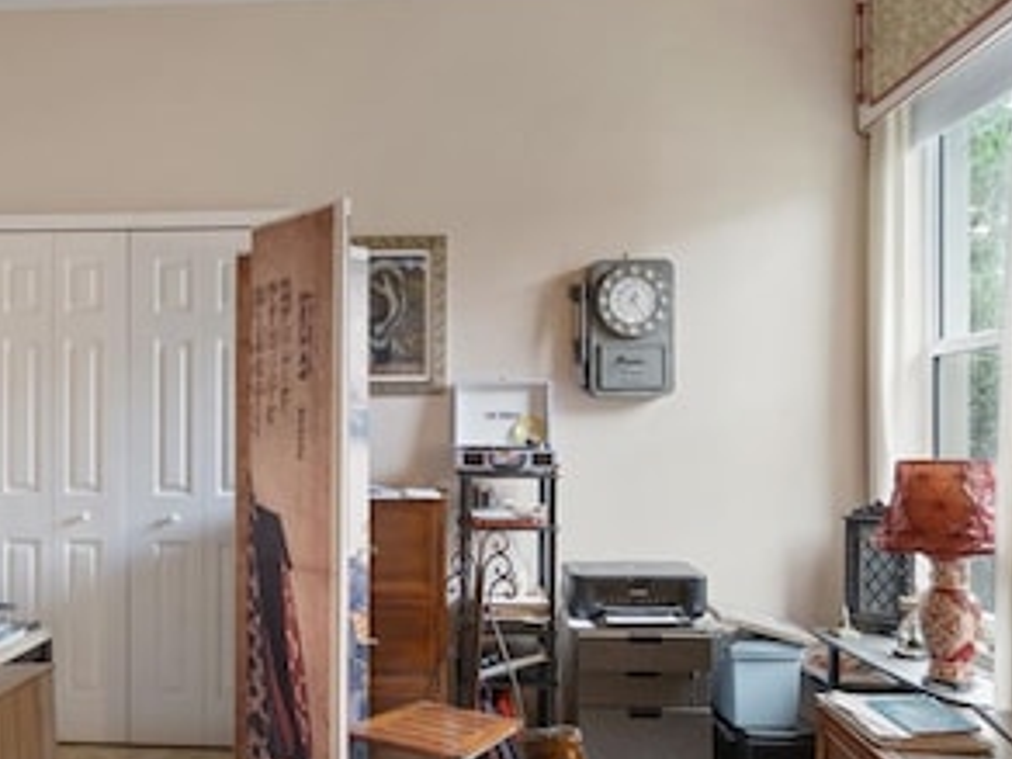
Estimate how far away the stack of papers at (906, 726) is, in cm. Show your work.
Endpoints: (818, 699), (992, 746)
Physical span ~ 40.2 cm
Span in the image = sqrt((992 - 818)**2 + (746 - 699)**2) = 180 px
Focal length ~ 890 px
Distance from the camera = focal length * physical span / span in the image = 890 * 40.2 / 180 = 198.8 cm
